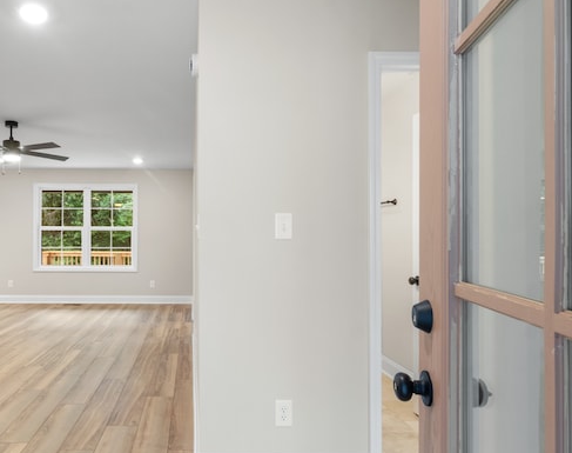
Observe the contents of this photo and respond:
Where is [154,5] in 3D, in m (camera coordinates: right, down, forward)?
(-0.70, -1.17, 2.74)

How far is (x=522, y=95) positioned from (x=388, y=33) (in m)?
1.97

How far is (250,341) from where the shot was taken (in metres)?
2.36

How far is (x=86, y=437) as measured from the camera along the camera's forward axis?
2874 millimetres

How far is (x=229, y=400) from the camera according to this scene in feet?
7.65

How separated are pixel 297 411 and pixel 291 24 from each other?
181cm

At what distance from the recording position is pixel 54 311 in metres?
8.12

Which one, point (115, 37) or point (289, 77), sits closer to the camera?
point (289, 77)

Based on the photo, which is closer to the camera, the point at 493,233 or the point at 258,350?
the point at 493,233

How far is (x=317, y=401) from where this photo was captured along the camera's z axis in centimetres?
236

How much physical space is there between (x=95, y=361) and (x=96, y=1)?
130 inches

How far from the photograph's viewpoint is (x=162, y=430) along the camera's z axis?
301 cm

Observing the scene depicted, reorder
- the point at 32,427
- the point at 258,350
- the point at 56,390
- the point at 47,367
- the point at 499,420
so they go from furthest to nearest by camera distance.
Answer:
the point at 47,367, the point at 56,390, the point at 32,427, the point at 258,350, the point at 499,420

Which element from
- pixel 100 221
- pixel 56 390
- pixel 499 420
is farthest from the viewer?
pixel 100 221

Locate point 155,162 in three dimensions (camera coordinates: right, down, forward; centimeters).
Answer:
(-217, -105, 847)

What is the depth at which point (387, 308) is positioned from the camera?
4.37 meters

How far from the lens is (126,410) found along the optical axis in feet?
11.0

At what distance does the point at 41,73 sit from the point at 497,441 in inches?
161

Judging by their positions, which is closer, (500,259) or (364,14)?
(500,259)

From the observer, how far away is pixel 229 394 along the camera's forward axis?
233 centimetres

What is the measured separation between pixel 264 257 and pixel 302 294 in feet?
0.82

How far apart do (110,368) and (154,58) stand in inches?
106

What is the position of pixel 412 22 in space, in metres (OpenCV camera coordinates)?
(0.60, -0.96, 2.49)
